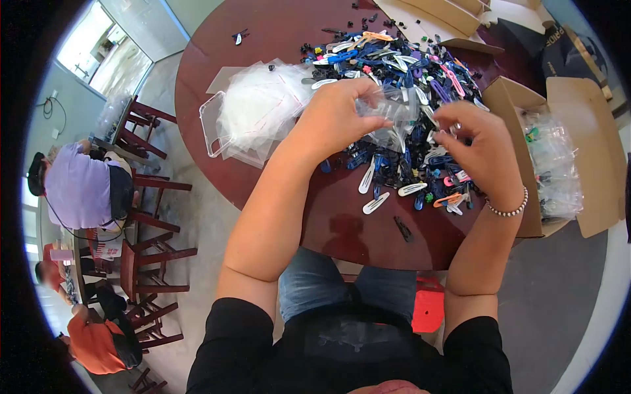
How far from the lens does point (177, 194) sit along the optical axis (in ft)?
3.80

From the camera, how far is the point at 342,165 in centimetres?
31.4

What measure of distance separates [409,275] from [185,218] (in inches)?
55.14

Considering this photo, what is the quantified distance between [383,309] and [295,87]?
505 mm

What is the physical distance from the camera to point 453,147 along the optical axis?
0.19 m

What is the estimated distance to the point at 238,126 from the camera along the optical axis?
30.8cm

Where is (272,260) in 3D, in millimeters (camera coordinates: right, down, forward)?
(-80, 83, 250)

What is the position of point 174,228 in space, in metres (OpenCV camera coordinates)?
(-1.123, 0.223, 1.101)

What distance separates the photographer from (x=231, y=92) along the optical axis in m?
0.32

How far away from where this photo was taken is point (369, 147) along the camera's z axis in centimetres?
30.7

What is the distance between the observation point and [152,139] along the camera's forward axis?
1.34 meters

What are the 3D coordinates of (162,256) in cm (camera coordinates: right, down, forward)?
(-104.0, 36.2, 86.3)

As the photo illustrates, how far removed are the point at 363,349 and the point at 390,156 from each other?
28.5 centimetres

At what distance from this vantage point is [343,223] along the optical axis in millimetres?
303

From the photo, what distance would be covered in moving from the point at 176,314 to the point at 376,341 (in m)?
1.68

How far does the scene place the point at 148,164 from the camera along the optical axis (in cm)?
116.9
